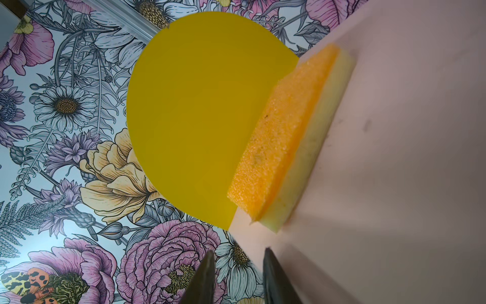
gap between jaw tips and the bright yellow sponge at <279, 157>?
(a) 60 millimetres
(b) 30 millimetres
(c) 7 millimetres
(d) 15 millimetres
(a) 60 millimetres

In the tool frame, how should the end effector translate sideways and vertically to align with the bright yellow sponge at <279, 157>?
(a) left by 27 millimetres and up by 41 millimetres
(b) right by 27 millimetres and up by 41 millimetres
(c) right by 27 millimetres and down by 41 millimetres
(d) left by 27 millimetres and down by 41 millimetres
(b) right by 27 millimetres and up by 41 millimetres

